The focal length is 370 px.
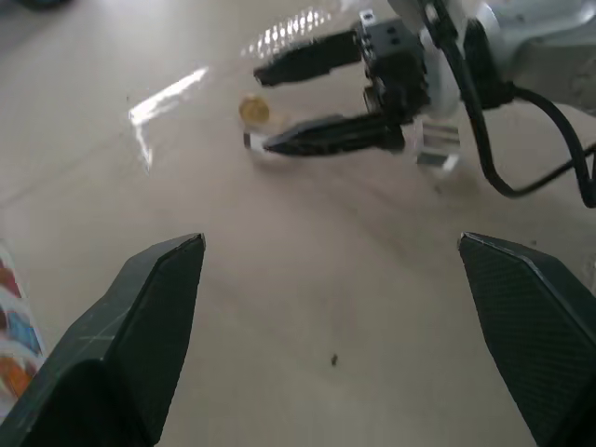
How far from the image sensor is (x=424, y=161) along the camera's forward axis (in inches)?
10.04

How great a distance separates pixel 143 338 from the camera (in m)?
0.06

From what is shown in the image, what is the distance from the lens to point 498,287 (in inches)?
3.21

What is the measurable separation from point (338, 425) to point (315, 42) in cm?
23.9

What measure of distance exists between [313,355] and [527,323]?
136 mm

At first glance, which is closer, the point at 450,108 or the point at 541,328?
the point at 541,328

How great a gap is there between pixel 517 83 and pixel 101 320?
240mm

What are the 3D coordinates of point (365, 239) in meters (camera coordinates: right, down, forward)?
(0.041, 0.009, 0.227)

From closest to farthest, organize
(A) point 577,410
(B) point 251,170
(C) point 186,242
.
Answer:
(A) point 577,410 → (C) point 186,242 → (B) point 251,170

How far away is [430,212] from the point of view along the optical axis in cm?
23.3

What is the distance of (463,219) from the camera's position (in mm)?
230

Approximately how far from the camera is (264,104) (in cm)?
30.3

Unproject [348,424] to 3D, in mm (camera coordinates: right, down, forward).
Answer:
(24, 96, 175)

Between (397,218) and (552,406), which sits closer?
(552,406)

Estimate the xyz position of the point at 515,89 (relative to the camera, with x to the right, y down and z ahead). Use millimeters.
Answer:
(126, -79, 211)

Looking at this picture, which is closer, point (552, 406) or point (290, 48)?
point (552, 406)

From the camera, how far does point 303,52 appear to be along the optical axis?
25.7 cm

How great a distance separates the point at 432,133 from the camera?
26.2 cm

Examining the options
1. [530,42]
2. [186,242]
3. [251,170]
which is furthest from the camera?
[251,170]

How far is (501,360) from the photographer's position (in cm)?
7.9

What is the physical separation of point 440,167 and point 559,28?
0.315 feet
